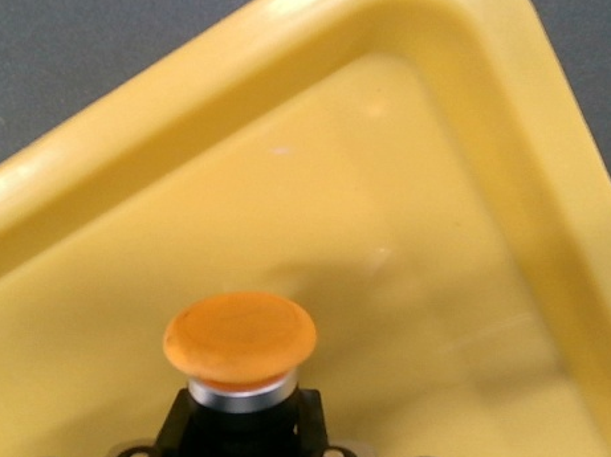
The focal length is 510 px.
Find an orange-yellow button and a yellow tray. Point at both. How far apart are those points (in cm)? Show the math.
Orange-yellow button: at (236, 342), depth ≈ 12.6 cm
Yellow tray: at (366, 150), depth ≈ 15.8 cm
Gap across the image ≈ 6.5 cm
Depth gap = 15.8 - 12.6 = 3.2 cm
Distance = √(gap across the image² + depth gap²) = √(6.5² + 3.2²) = 7.2 cm
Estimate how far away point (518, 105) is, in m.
0.137
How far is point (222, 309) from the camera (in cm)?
14.0
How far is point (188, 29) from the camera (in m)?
0.152
